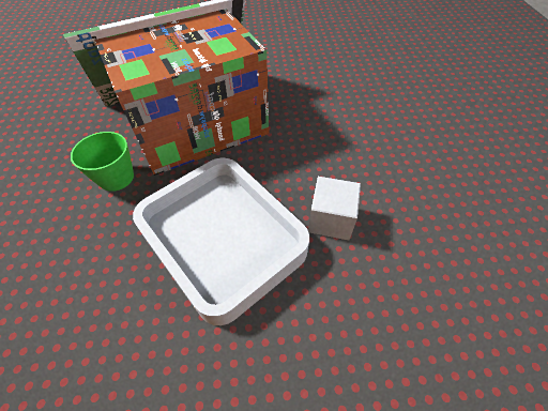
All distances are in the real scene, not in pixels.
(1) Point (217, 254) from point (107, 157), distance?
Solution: 161 millimetres
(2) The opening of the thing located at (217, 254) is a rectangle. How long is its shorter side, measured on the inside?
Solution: 88 millimetres
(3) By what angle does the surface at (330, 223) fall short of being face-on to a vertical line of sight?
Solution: 90 deg
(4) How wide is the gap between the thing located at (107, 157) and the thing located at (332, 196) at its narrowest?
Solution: 174 millimetres
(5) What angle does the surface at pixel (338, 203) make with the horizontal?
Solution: 0 deg
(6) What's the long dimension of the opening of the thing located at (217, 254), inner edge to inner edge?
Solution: 112 millimetres
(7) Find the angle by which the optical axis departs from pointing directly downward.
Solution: 36 deg
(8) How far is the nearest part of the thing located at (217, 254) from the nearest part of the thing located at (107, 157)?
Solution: 41 millimetres
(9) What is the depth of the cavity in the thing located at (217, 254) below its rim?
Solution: 16 millimetres
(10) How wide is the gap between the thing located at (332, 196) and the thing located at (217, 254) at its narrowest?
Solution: 8 millimetres
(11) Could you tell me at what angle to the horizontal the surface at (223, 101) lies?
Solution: 90 deg
